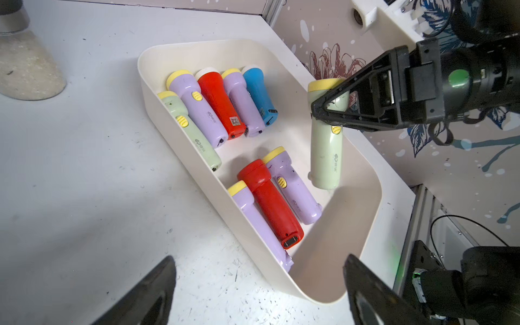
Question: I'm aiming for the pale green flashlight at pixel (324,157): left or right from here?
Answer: Right

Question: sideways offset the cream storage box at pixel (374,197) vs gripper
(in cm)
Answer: Right by 19.6 centimeters

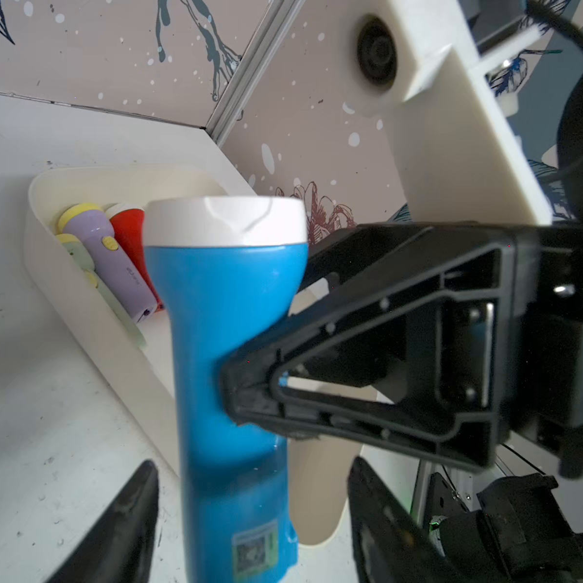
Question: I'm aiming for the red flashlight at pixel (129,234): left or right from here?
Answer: Left

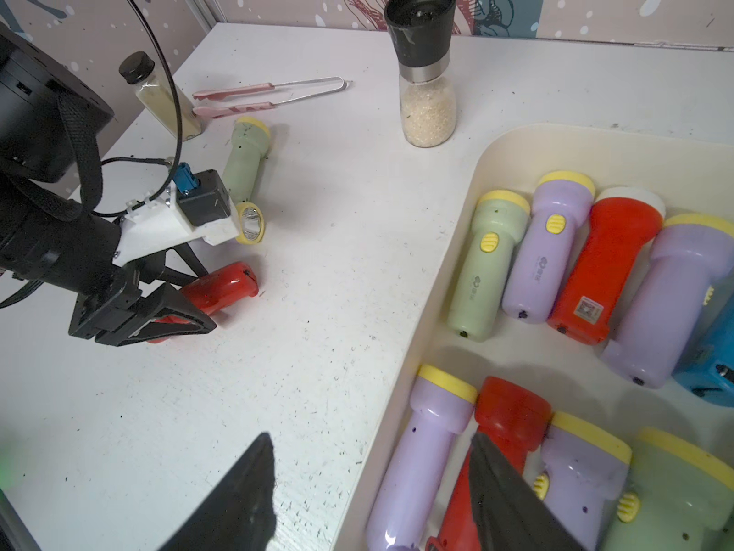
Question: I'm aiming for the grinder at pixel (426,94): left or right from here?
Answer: Right

